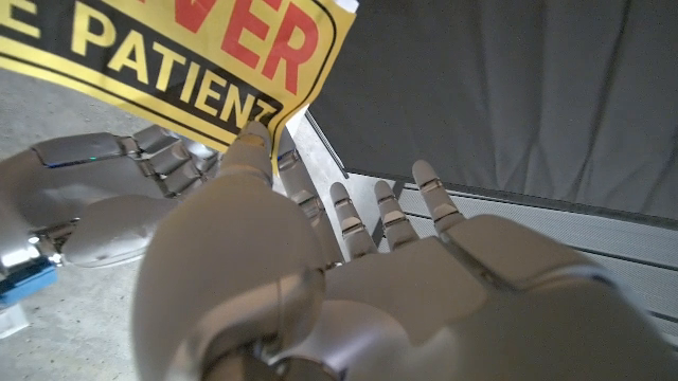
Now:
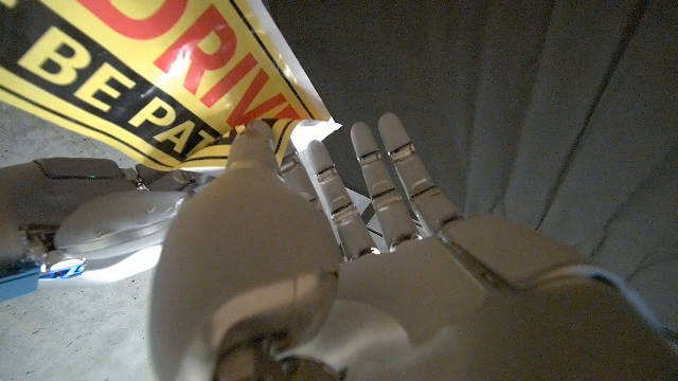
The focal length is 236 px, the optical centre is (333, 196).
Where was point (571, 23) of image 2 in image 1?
out of view
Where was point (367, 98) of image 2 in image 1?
[364, 78]
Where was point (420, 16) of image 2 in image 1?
out of view
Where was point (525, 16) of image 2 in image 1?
out of view
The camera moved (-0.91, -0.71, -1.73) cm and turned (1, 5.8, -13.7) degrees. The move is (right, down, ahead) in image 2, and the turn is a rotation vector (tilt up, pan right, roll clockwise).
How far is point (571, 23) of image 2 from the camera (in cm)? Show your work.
Same point in image 1: out of view, so can't triangulate
Estimated depth ≈ 33.4 cm
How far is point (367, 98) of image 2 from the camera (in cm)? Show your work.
Same point in image 1: (364, 78)
Lens distortion: small, but non-square pixels can throw off triangulation
Estimated depth ≈ 66.2 cm
